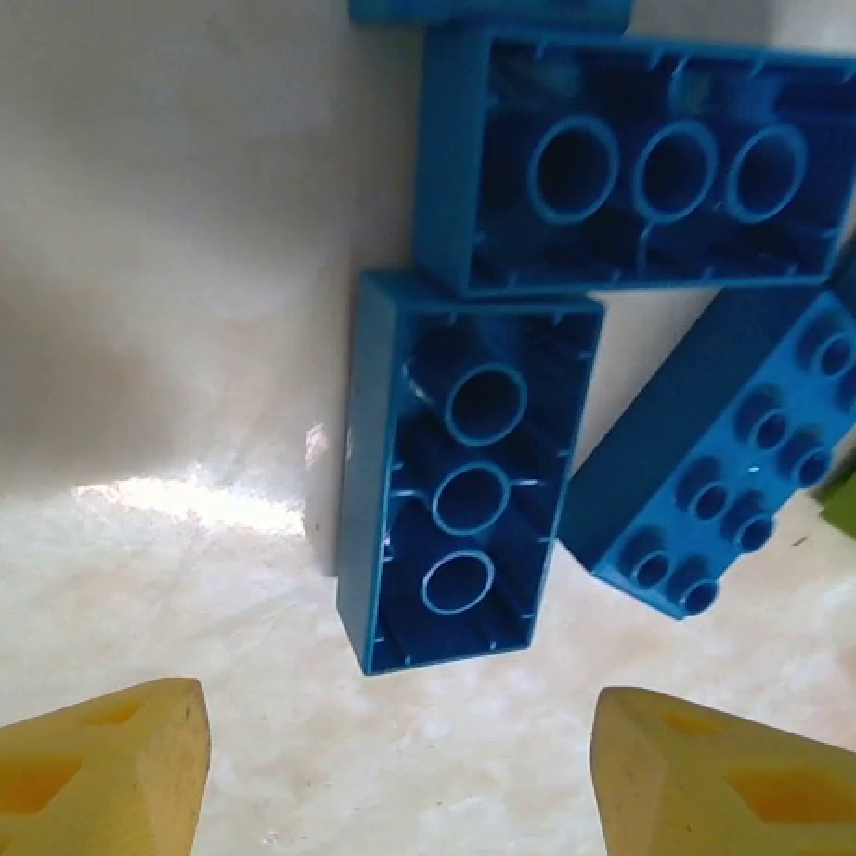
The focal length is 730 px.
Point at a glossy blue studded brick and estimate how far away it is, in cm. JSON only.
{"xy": [739, 418], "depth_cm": 12.8}
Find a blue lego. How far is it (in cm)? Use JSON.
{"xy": [468, 390], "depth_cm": 11.2}
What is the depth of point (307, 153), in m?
0.103
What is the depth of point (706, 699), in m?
0.202
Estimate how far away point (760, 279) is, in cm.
10.9
